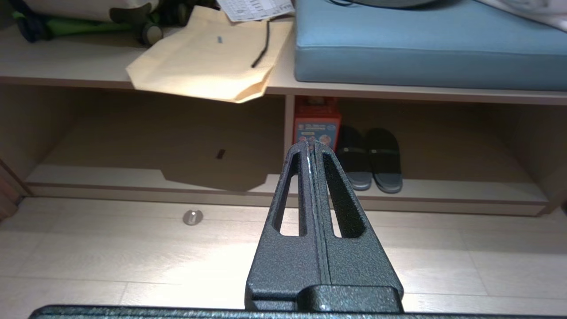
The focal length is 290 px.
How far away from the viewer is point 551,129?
2.823 feet

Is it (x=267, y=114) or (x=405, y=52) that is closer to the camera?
(x=405, y=52)

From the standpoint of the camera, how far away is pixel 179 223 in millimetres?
854

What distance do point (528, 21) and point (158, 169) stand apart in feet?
3.388

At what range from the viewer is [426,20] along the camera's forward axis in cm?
64.2

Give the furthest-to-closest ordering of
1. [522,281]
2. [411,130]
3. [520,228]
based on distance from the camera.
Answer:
[411,130] → [520,228] → [522,281]

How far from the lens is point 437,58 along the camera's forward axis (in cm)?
58.4

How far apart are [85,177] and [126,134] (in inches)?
8.04

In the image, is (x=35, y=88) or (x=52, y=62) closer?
(x=52, y=62)

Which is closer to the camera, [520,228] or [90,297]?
[90,297]

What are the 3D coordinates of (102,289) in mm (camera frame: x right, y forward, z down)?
(-458, 717, 323)

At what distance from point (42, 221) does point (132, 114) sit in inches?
17.75

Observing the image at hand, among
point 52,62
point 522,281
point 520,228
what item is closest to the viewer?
point 52,62

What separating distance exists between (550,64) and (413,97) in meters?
0.279

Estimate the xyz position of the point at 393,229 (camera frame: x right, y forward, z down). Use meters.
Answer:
(0.323, 0.863, 0.205)

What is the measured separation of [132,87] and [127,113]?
55.5 centimetres

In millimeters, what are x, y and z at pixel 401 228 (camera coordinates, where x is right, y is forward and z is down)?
(349, 866, 203)

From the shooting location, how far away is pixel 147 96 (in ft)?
3.830

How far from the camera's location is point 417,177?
0.913 meters

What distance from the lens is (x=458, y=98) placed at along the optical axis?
0.618 metres

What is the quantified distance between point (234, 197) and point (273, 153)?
0.200 meters

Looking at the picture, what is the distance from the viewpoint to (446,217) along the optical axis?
0.897 metres

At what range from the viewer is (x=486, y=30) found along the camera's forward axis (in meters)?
0.615
